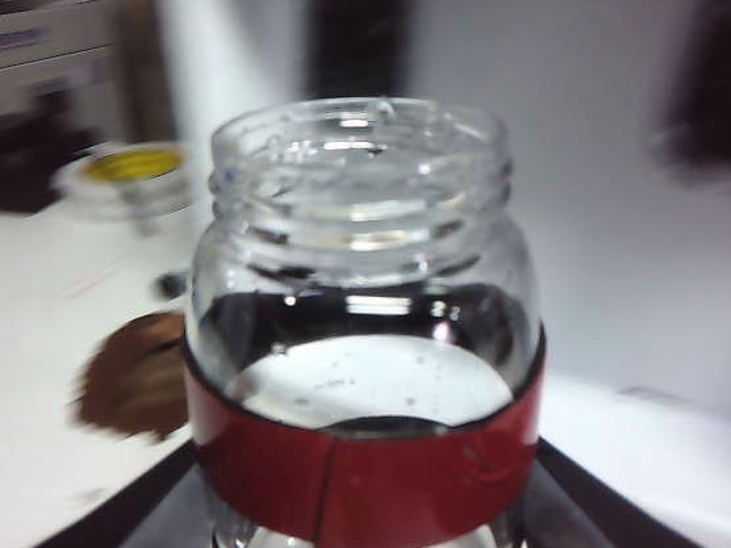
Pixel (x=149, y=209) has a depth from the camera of 49.8 centimetres.
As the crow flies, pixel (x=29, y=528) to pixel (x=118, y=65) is 195.2 centimetres.
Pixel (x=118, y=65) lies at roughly 191.2 centimetres from the camera.
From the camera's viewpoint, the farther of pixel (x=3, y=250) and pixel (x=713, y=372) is pixel (x=3, y=250).
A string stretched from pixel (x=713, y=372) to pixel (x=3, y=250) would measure 49.0 centimetres.
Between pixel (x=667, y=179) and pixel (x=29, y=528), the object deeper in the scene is pixel (x=29, y=528).
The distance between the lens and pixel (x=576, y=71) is 18.9 centimetres.
